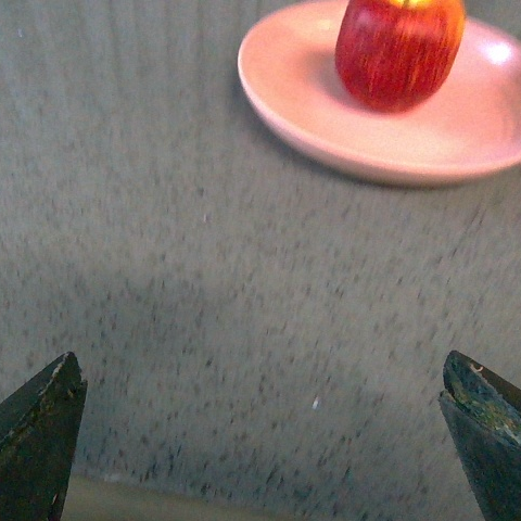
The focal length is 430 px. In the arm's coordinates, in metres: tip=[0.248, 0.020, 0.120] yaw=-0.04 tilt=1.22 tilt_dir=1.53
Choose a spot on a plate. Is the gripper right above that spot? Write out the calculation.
Plate: at (494, 113)
Spot straight below the gripper: (234, 455)
Error right in the image ≈ 0.170 m
Error up in the image ≈ 0.203 m
Image right, in the arm's axes = (cos(yaw), sin(yaw)) = (cos(-0.04), sin(-0.04)) = (0.999, -0.040)
Image up, in the arm's axes = (-sin(yaw), cos(yaw)) = (0.040, 0.999)
Move = error right · image right + error up · image up = 0.170 · (0.999, -0.040) + 0.203 · (0.040, 0.999) = (0.178, 0.196) m
Goal = tip + move = (0.248, 0.020) + (0.178, 0.196) = (0.426, 0.216) m
Distance to move = √(0.178² + 0.196²) = 0.265 m
Lined up (within 0.02 m)? 0.265 ≥ 0.02, so no
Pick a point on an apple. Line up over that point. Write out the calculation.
Apple: at (397, 46)
Spot straight below the gripper: (234, 455)
Error right in the image ≈ 0.089 m
Error up in the image ≈ 0.194 m
Image right, in the arm's axes = (cos(yaw), sin(yaw)) = (cos(-0.04), sin(-0.04)) = (0.999, -0.040)
Image up, in the arm's axes = (-sin(yaw), cos(yaw)) = (0.040, 0.999)
Move = error right · image right + error up · image up = 0.089 · (0.999, -0.040) + 0.194 · (0.040, 0.999) = (0.097, 0.190) m
Goal = tip + move = (0.248, 0.020) + (0.097, 0.190) = (0.345, 0.210) m
Distance to move = √(0.097² + 0.190²) = 0.213 m
Lined up before moving (within 0.02 m)? 0.213 ≥ 0.02, so no
